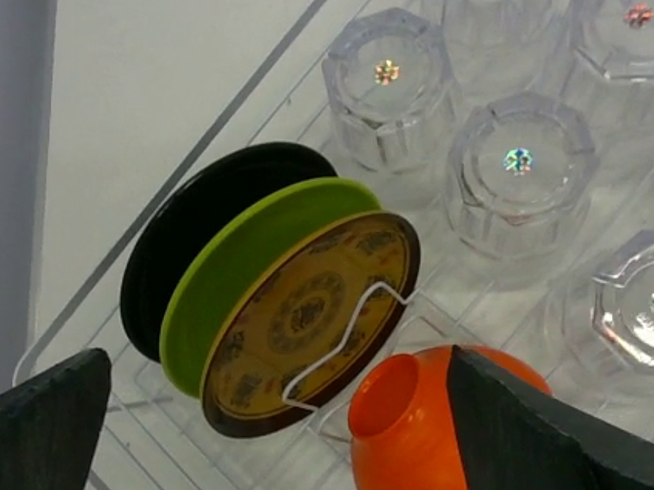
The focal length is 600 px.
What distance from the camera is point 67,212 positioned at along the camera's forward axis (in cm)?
46.6

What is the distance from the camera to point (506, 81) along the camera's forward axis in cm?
37.5

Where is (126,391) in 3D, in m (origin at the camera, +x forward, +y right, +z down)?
(0.423, -0.145, 0.106)

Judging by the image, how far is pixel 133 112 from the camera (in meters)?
0.472

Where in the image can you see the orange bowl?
[421, 467]

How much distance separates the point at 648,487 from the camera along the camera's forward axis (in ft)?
0.214

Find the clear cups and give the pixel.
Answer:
(517, 173)

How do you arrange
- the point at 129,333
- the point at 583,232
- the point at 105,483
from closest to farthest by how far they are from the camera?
1. the point at 129,333
2. the point at 583,232
3. the point at 105,483

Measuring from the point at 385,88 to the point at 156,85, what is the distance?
0.767ft

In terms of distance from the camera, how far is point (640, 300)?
261 millimetres

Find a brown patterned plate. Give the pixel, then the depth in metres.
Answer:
[305, 320], 0.330 metres

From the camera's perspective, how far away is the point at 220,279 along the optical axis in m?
0.291

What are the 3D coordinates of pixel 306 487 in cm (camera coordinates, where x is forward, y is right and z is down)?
(38.0, -1.3, 15.7)

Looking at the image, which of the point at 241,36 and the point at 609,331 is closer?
the point at 609,331

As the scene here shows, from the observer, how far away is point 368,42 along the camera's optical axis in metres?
0.314

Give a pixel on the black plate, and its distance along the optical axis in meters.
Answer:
[173, 243], 0.297 meters

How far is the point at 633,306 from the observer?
0.261 m

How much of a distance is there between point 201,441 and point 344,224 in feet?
0.685

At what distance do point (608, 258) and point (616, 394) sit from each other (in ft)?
0.423

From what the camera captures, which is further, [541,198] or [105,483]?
[105,483]

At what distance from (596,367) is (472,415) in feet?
0.662
